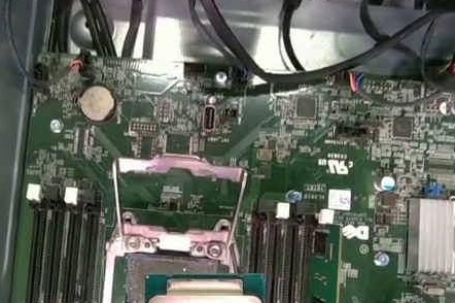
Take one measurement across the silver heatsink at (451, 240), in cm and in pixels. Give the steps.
True size: about 4.0 cm
Opposite edges: (450, 274), (453, 201)
Size in the image = sqrt((453 - 450)^2 + (274 - 201)^2) = 73 px
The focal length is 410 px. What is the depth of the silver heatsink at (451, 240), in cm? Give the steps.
Depth = focal length * true size / size in the image = 410 * 4.0 / 73 = 22.5 cm
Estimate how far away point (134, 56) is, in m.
0.259
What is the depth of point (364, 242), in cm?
23.6
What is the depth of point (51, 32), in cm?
25.8
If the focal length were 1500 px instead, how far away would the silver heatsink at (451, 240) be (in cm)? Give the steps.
Depth = focal length * true size / size in the image = 1500 * 4.0 / 73 = 82.2 cm
